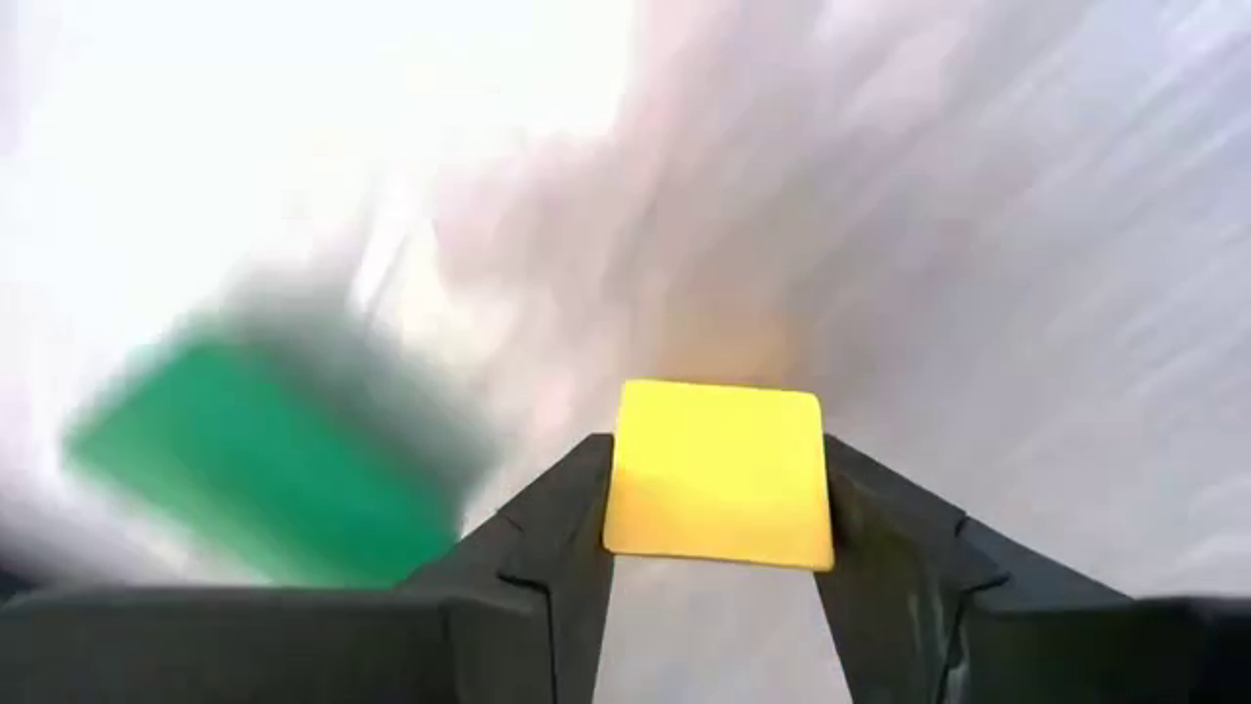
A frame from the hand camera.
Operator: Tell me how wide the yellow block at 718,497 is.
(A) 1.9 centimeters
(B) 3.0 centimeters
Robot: B
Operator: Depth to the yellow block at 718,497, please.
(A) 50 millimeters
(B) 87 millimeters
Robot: B
